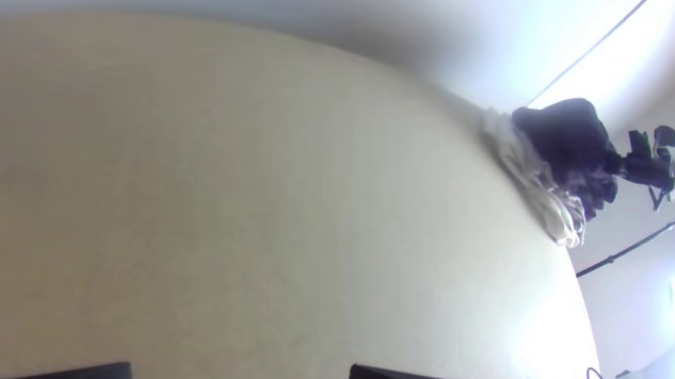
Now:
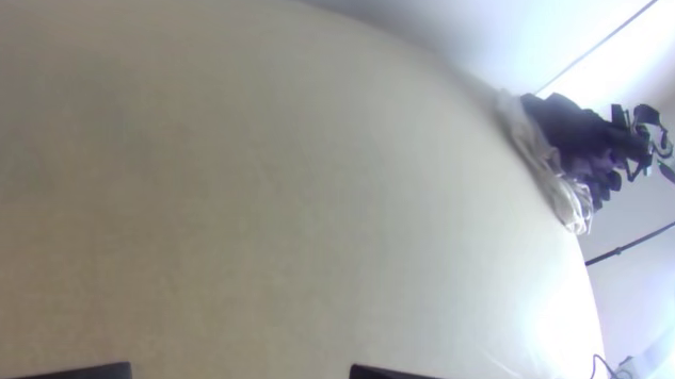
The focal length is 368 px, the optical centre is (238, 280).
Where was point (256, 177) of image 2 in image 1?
[243, 222]
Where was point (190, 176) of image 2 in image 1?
[179, 224]
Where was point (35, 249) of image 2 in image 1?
[33, 301]
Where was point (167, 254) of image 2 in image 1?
[160, 304]
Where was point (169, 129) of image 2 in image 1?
[157, 176]
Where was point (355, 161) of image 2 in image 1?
[341, 198]
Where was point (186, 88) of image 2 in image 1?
[173, 133]
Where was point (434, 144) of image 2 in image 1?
[420, 172]
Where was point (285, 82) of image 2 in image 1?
[270, 120]
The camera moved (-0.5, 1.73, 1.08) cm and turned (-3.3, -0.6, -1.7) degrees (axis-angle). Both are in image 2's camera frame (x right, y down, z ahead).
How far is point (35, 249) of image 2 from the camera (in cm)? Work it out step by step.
Same point in image 1: (33, 301)
Lens distortion: too large to triangulate
Estimated depth ≈ 20.8 cm
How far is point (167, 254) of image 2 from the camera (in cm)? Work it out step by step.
Same point in image 1: (160, 304)
Lens distortion: small
Without the rotation = (160, 304) rotated by (3.3, 0.6, 1.7) degrees = (164, 280)
Disparity in y = 280 − 254 = 26 px
Pixels from centre = 280 − 280 = 0 px
Depth = (focal length × move down − pixels from centre × move ahead) / disparity = (368 × 1.73 − 0 × 1.08) / 26 = (636.64 − 0) / 26 = 636.64 / 26 = 24.5 cm
